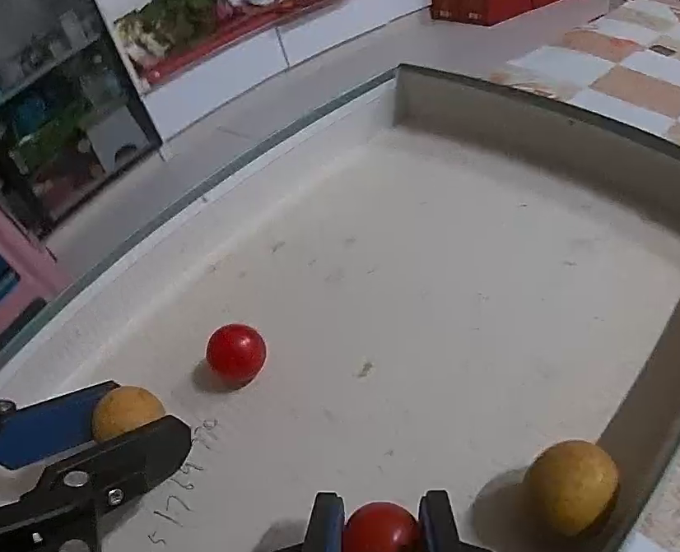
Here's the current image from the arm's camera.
Input: Tell me the distance from the viewpoint to the small red tomato near (x=381, y=541). Report lengths in meters.
Output: Roughly 0.097 m
